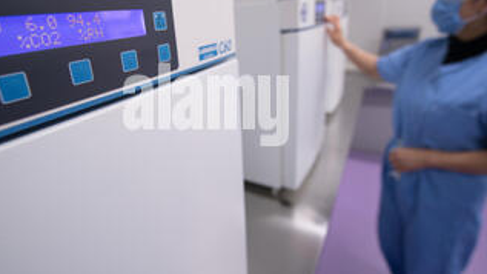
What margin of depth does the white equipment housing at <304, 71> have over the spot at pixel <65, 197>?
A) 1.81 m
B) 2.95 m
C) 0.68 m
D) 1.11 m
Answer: D
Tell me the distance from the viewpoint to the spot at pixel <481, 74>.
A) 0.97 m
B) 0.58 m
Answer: A
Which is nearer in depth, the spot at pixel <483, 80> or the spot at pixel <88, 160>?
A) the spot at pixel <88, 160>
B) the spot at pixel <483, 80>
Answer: A
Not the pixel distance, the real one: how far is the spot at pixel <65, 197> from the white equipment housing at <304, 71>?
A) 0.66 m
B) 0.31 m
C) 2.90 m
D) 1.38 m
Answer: D
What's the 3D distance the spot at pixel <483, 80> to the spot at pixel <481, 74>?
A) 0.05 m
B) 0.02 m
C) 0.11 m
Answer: B
